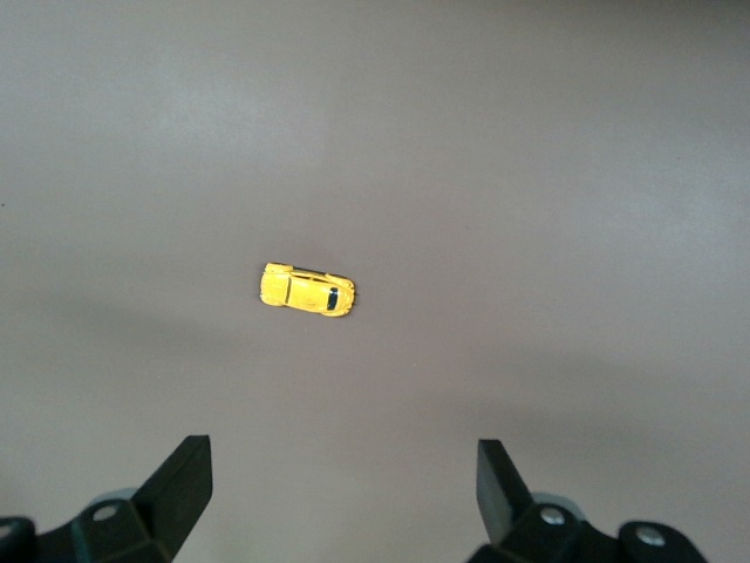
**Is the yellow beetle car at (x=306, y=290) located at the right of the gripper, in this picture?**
nope

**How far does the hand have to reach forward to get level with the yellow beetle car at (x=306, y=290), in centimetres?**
33.3

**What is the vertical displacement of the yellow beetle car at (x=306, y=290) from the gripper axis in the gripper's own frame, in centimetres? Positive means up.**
+1.4

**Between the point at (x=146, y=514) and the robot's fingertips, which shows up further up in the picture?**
the robot's fingertips

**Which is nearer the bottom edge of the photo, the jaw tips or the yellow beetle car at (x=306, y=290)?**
the jaw tips

